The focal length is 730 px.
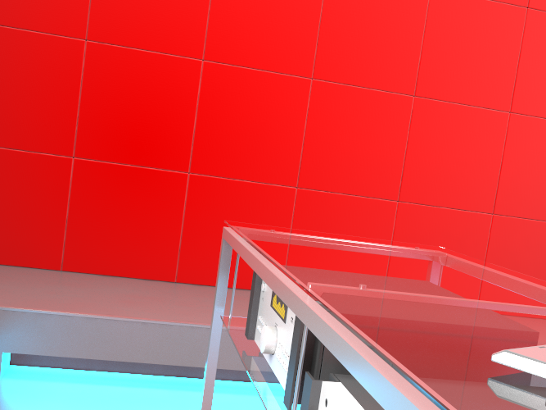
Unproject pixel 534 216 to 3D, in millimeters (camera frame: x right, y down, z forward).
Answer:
(1307, 59, 3598)

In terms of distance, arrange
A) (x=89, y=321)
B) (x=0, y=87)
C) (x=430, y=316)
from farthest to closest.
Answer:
(x=0, y=87), (x=89, y=321), (x=430, y=316)

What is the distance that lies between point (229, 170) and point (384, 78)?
2.76 feet

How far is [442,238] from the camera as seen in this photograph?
11.5 ft

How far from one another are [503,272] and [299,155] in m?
2.03

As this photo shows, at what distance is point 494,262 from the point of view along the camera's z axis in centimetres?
358

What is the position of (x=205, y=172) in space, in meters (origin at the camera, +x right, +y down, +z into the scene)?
(-0.30, -0.14, 3.29)

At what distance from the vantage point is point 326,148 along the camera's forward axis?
11.1 ft

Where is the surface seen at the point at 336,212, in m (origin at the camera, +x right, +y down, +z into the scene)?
(0.30, 0.04, 3.41)

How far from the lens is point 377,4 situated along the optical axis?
3.37 m

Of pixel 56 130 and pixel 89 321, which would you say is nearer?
pixel 89 321

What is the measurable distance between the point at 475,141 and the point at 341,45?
80cm

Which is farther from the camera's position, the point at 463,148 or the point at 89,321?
the point at 463,148

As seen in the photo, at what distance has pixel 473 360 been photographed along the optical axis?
609mm

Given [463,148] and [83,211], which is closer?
[83,211]

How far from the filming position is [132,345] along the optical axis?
2.49 metres

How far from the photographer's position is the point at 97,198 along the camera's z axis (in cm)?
321

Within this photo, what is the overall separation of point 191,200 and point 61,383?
109cm

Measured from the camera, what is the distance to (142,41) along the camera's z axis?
3.20m

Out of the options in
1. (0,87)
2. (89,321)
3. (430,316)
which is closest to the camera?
(430,316)

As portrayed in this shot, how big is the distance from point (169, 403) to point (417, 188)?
1.67 meters

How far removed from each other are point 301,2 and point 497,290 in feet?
8.05

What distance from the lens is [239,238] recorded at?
1499 mm
